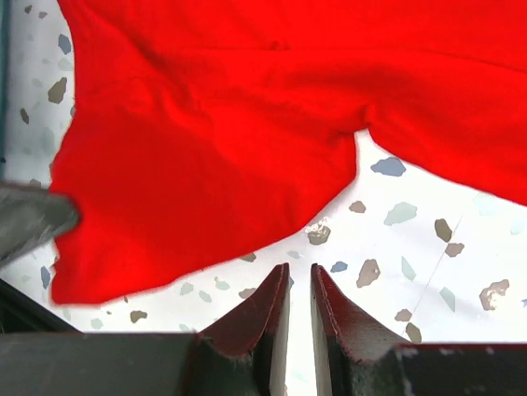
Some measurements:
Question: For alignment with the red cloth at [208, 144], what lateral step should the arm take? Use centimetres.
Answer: 6.0 cm left

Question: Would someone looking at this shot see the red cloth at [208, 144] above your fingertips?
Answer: yes

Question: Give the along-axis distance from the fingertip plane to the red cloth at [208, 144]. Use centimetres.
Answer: roughly 11.3 cm

